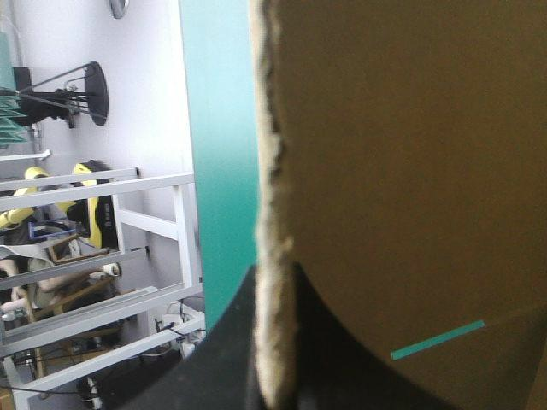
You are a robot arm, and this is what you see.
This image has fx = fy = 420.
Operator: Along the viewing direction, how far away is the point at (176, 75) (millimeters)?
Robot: 2478mm
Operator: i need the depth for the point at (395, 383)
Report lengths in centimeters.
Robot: 6.4cm
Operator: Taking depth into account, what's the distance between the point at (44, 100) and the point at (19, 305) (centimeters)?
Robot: 167.7cm
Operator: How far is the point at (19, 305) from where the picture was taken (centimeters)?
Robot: 323.6cm
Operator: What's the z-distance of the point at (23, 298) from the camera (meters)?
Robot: 3.286m
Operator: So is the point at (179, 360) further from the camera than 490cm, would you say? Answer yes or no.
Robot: no
